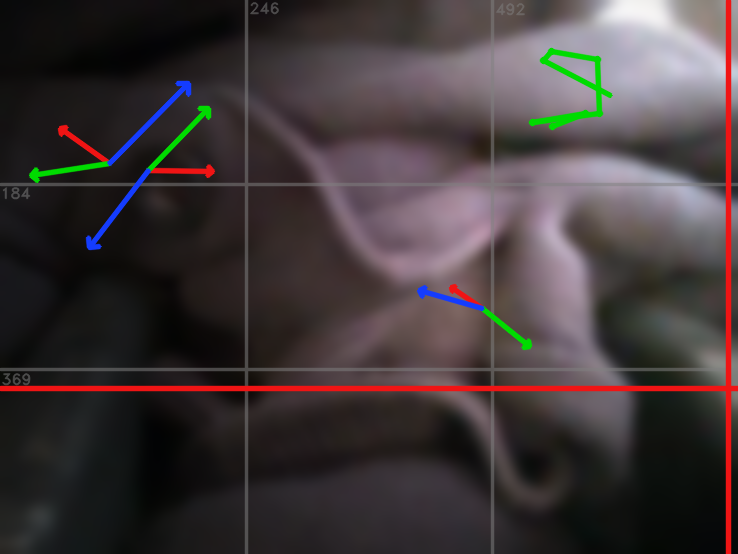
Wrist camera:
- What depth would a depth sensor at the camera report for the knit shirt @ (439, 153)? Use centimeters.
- 8.8 centimeters
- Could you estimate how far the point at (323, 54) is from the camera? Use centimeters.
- 9.6 centimeters
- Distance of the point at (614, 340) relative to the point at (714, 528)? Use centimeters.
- 2.5 centimeters
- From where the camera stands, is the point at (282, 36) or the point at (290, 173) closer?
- The point at (290, 173)
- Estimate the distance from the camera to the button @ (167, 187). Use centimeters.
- 8.3 centimeters
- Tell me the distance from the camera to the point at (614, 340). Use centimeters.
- 8.8 centimeters
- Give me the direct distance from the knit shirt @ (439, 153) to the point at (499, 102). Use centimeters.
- 0.9 centimeters
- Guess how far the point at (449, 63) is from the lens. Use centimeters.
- 8.8 centimeters
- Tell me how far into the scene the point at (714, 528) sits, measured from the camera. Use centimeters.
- 7.0 centimeters
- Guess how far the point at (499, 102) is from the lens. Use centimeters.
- 8.6 centimeters
